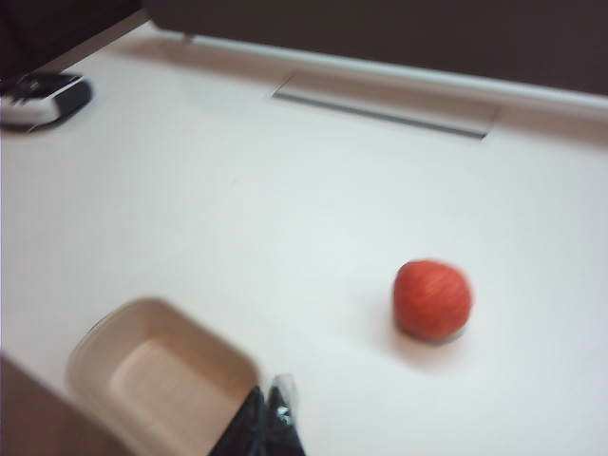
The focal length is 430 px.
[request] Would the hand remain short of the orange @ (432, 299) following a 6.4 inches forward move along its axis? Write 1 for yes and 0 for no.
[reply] 1
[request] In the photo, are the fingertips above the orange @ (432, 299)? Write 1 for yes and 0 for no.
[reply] 0
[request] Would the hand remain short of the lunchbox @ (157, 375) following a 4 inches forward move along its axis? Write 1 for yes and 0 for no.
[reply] 1
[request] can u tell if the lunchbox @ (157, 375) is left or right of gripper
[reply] left
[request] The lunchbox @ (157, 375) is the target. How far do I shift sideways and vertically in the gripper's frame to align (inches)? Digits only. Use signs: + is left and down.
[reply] (5.7, 10.5)
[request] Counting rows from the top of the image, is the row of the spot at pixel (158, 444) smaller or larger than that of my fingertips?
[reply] larger
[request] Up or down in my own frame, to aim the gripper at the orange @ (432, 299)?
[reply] down
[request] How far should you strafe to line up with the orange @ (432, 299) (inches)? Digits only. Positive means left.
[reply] -4.4
